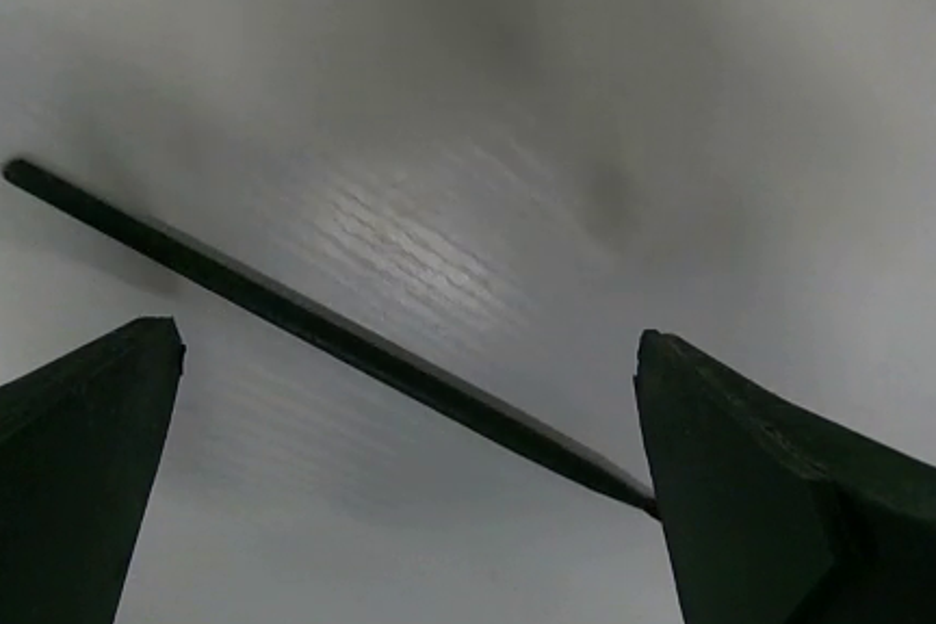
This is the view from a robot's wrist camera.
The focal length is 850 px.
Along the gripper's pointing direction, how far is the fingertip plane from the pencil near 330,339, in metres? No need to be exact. About 0.01 metres.
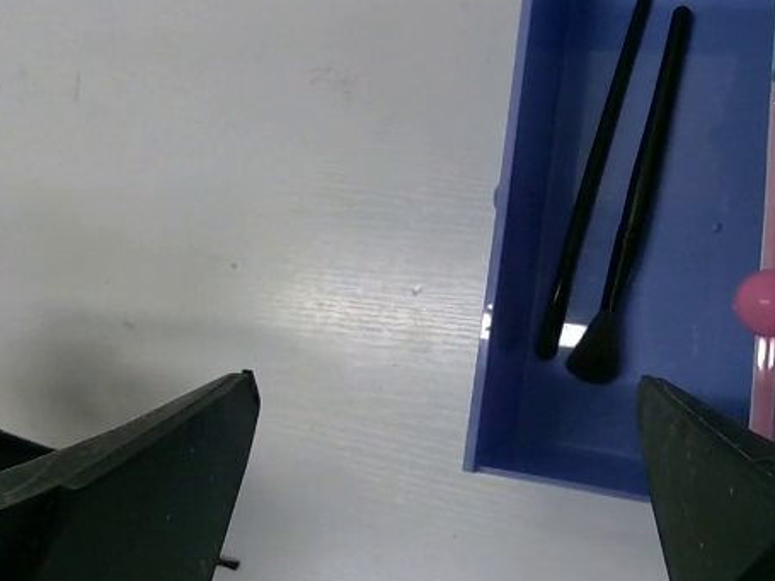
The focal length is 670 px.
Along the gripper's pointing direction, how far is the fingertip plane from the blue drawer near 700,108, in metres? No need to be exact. About 0.19 metres.
